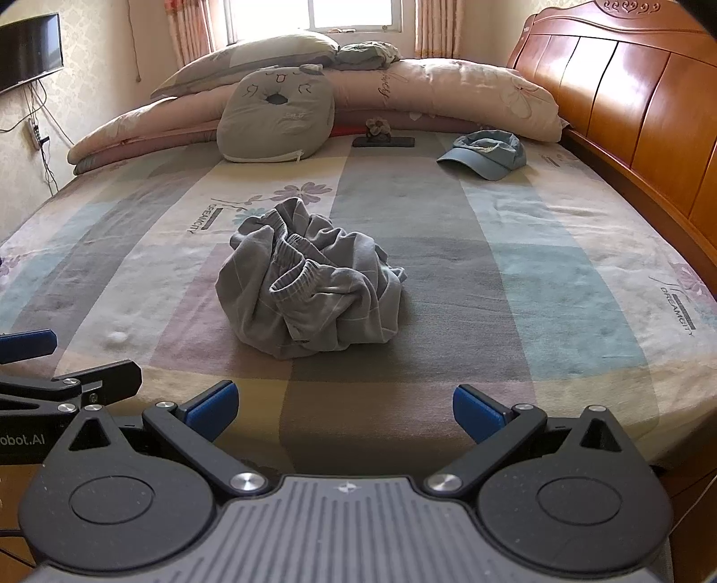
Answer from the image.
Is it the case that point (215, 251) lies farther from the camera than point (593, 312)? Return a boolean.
true
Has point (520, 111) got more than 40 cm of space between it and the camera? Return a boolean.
true
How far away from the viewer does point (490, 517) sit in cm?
4.6
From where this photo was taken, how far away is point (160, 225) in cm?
54.6
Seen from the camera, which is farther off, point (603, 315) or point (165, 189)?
point (165, 189)
